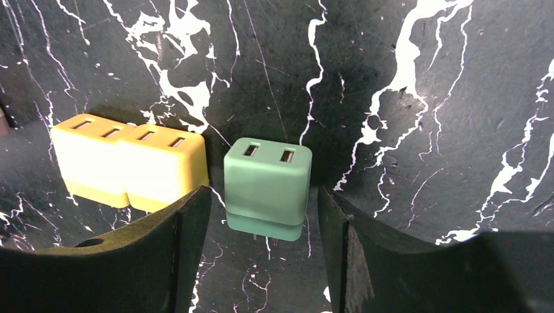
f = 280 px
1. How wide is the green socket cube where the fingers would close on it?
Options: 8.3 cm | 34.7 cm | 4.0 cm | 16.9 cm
4.0 cm
